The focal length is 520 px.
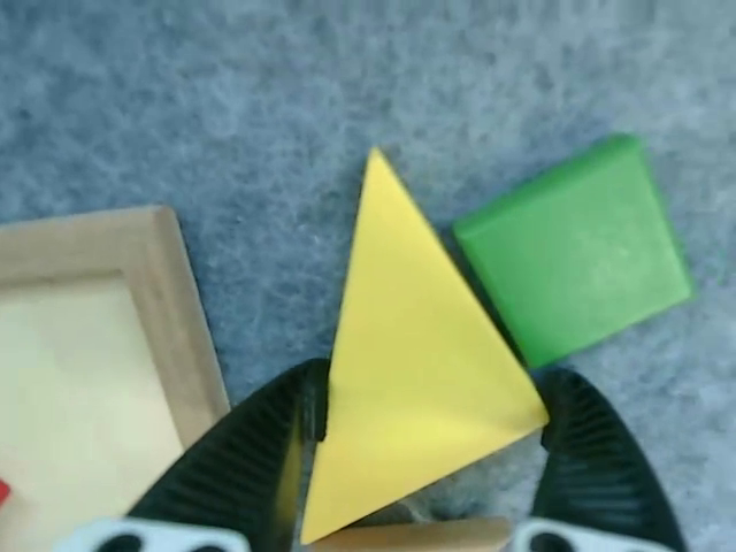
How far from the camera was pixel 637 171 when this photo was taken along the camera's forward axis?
92mm

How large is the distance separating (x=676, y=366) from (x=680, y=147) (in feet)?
0.15

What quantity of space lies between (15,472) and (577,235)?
0.469ft

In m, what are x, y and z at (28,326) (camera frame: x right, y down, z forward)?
(-0.077, 0.011, 0.114)

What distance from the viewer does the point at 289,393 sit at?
104 mm

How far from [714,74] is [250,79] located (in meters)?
0.08

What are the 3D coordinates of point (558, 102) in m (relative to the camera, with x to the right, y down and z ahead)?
(0.033, -0.032, 0.096)

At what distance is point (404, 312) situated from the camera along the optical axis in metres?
0.10

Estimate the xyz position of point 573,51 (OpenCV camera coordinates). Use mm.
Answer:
(34, -40, 93)

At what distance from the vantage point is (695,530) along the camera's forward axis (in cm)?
13.1

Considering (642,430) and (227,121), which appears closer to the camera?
(227,121)

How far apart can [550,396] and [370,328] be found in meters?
0.04

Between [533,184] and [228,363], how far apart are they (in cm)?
7.6

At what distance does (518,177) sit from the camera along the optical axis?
0.331 ft

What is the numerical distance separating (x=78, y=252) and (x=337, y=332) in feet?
0.17

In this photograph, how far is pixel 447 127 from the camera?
9.8cm

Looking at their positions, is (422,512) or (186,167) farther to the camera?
(422,512)

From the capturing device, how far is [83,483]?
0.423 ft

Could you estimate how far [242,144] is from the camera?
10.1cm

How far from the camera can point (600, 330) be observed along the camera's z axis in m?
0.10

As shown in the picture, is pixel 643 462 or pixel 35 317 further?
pixel 35 317
